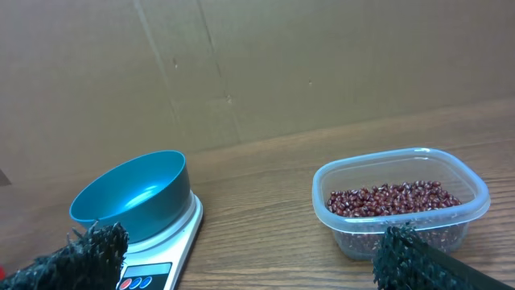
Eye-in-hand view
Prompt: Wrist camera view: which way, up or down, to aim the gripper at the white scale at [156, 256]?
Response: Down.

Prompt: How far ahead of your fingertips is the white scale, counting only the way the gripper faces? A rough figure will do.
Response: 7 inches.

Prompt: How much reach is still needed along the approach axis to get level with the blue bowl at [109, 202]? A rough figure will do.
Response: 11 inches.

Prompt: To get my fingers lined up with the blue bowl, which way and how far do I move sideways? A rough figure will do.
Response: 9 inches to the left.

Prompt: Relative to the gripper, how far over to the left or right is the white scale? A rough figure will do.
Response: 5 inches to the left.

